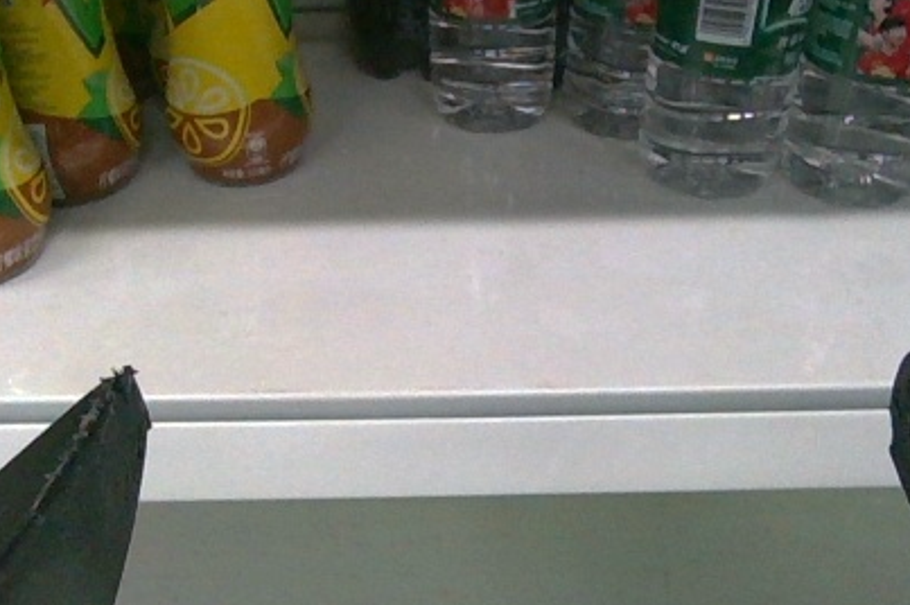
Left or right: which way must the jaws travel to line up with the green wrap label at (735, 1)?
Answer: Right.
Teleop check — nudging the hand 5.7 inches forward, would it still be short of the green wrap label at (735, 1)?
Answer: Yes.
